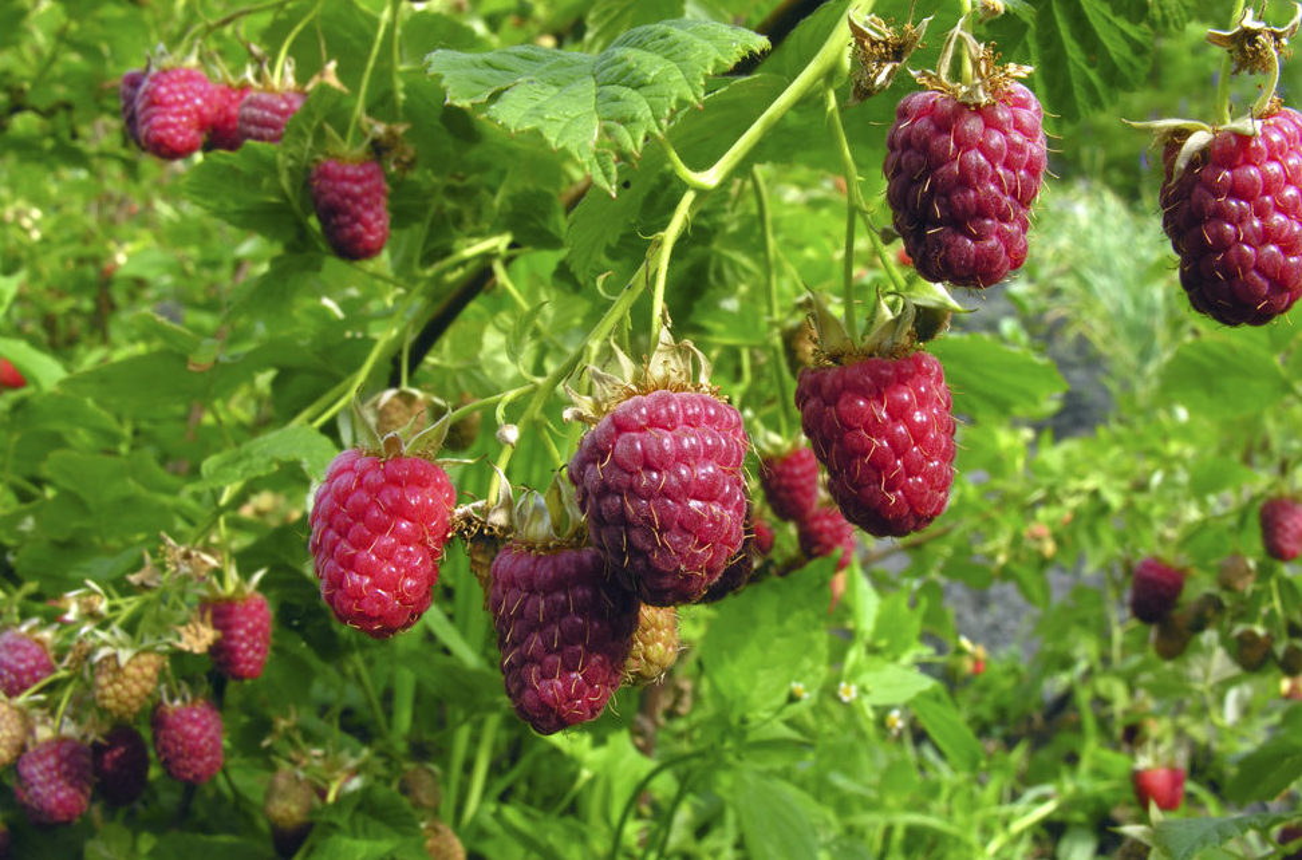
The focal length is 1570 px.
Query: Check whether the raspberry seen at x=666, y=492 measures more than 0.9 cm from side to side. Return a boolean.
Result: True
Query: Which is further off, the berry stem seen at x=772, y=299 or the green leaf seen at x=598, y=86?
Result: The berry stem.
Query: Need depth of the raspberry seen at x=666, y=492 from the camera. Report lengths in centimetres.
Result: 17.9 cm.
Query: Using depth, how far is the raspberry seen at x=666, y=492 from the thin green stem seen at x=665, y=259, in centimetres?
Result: 2.7 cm.
